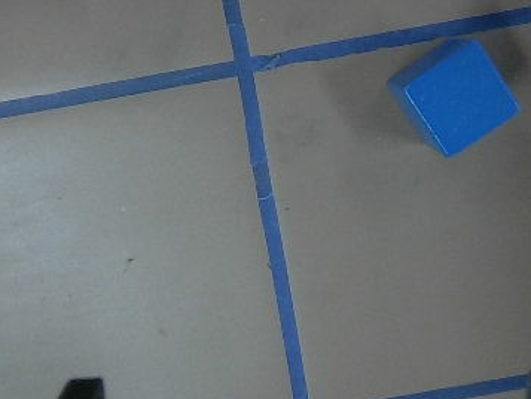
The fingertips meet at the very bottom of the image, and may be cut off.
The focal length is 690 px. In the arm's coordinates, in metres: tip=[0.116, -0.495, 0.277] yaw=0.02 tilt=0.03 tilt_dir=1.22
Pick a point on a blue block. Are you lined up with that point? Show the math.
Blue block: at (454, 94)
Spot straight below the gripper: (275, 194)
Gap right in the picture ≈ 0.098 m
Gap up in the picture ≈ 0.063 m
Picture right, in the arm's axes = (cos(yaw), sin(yaw)) = (cos(0.02), sin(0.02)) = (1.000, 0.020)
Picture up, in the arm's axes = (-sin(yaw), cos(yaw)) = (-0.020, 1.000)
Move = gap right * picture right + gap up * picture up = 0.098 * (1.000, 0.020) + 0.063 * (-0.020, 1.000) = (0.097, 0.065) m
Target = tip + move = (0.116, -0.495) + (0.097, 0.065) = (0.213, -0.430) m
Length of the move = sqrt(0.097^2 + 0.065^2) = 0.117 m
Lined up (within 0.02 m)? 0.117 >= 0.02, so no
